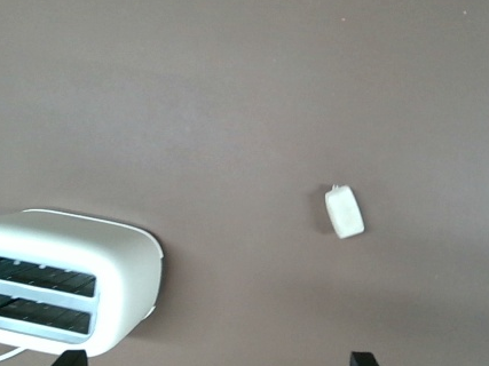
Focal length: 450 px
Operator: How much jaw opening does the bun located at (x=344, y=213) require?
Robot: around 0.040 m
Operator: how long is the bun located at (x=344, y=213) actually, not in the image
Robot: around 0.069 m
